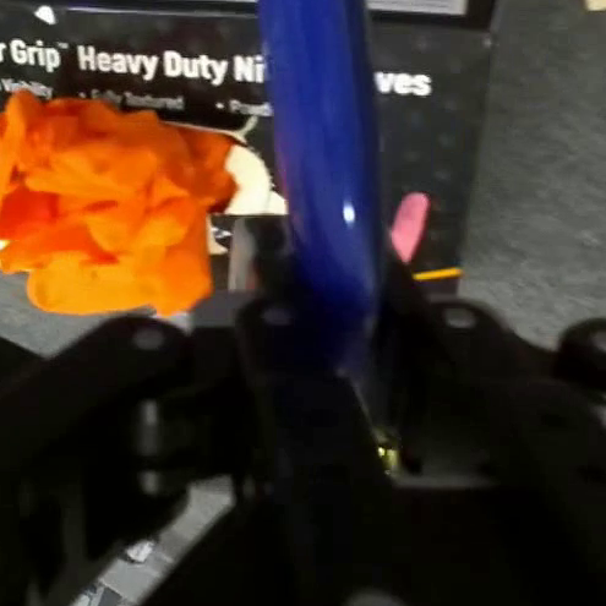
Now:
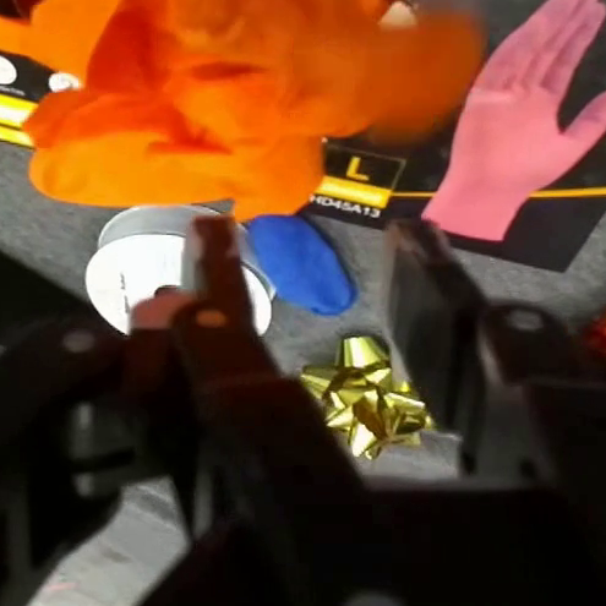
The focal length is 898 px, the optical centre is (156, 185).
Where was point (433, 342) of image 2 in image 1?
on the gripper
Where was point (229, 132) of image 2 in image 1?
[113, 251]
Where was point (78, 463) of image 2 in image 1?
on the gripper
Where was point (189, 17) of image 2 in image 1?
[66, 171]
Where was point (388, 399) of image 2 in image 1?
hidden
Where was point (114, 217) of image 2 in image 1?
hidden
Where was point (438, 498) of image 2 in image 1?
on the gripper
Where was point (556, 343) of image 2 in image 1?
on the gripper
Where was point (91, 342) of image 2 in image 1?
on the gripper
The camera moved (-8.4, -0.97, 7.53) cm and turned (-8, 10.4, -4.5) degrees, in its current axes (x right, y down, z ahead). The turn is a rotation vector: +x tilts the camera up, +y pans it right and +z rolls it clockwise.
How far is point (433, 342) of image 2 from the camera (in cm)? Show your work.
Same point in image 1: it moves with the camera, so can't triangulate
Depth by eye: about 14.5 cm
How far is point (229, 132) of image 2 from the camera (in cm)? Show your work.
Same point in image 1: (113, 251)
Lens distortion: small
With the camera's turn undone = (113, 251) rotated by (8, -10.4, 4.5) degrees = (-54, 115)
Shift in x = -54 - 229 = -283 px
Pixels from centre = -54 - 156 = -210 px
Depth = (focal length * move right - pixels from centre * move ahead) / shift = (898 * (-8.4) - (-210) * 7.53) / (-283) = (-7543.2 - (-1581.3)) / (-283) = -5961.9 / (-283) = 21.1 cm
